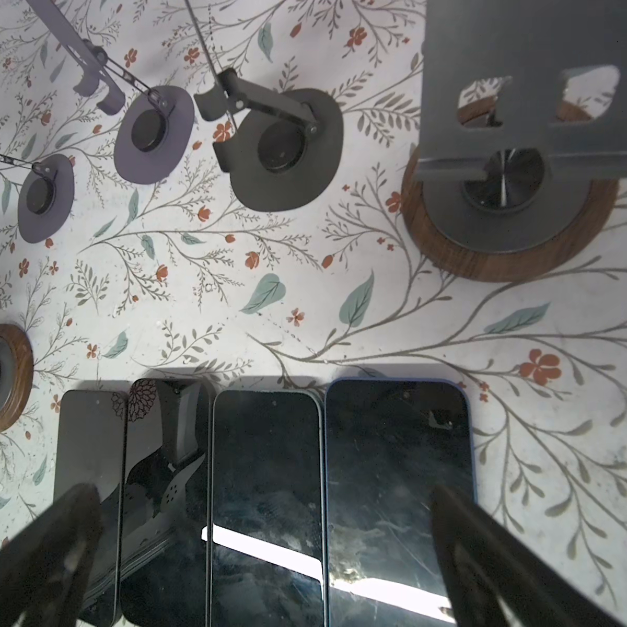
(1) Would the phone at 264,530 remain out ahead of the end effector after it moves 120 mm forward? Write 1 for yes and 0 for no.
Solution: 0
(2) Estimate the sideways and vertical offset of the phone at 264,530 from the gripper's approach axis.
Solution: left: 1 mm; down: 110 mm
